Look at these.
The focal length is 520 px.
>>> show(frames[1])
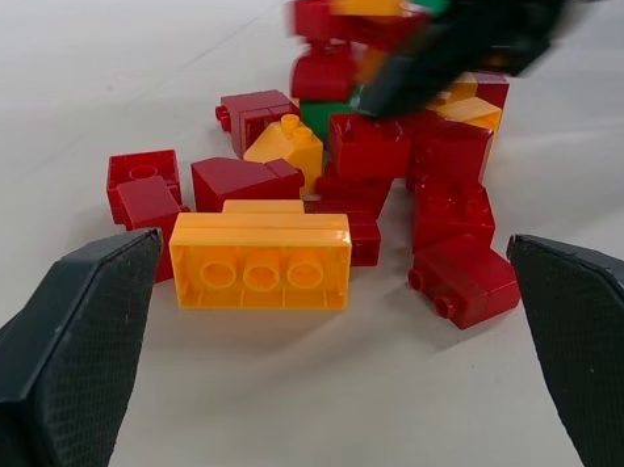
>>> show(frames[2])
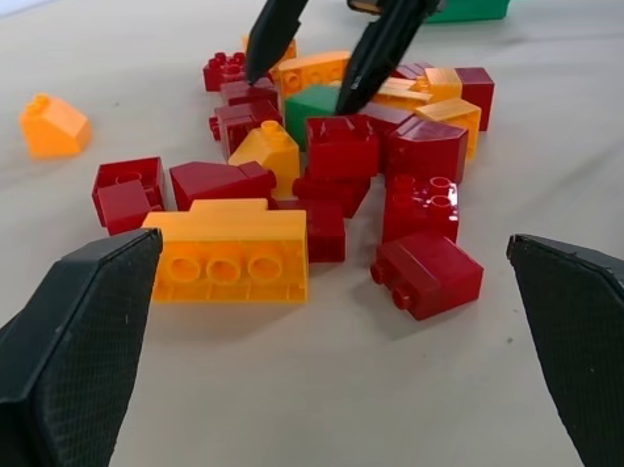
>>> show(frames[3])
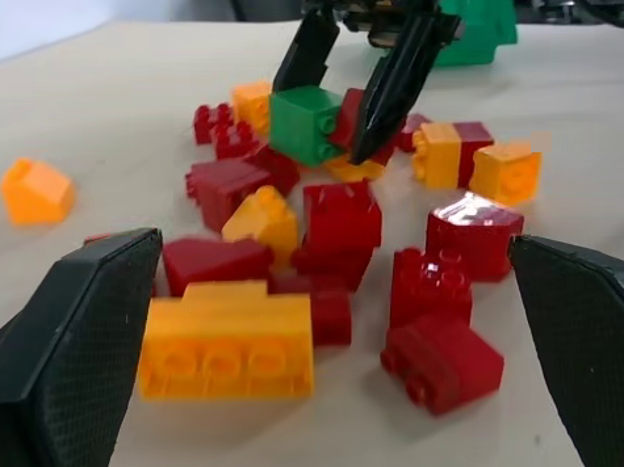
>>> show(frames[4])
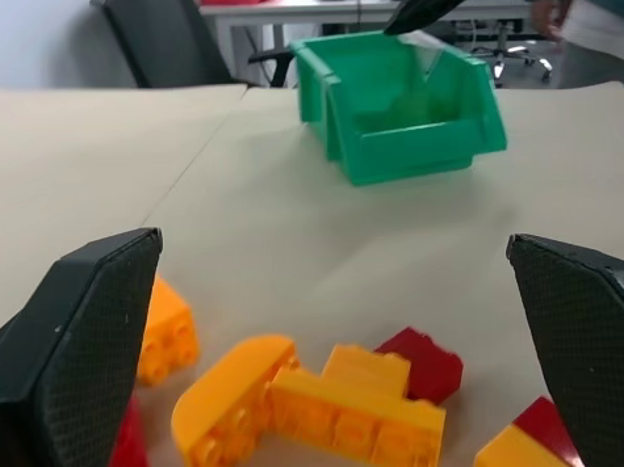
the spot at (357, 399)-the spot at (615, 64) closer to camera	spot at (357, 399)
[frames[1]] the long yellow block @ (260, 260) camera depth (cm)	16
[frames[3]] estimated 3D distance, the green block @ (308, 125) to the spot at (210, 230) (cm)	7
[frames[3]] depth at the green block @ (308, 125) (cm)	26
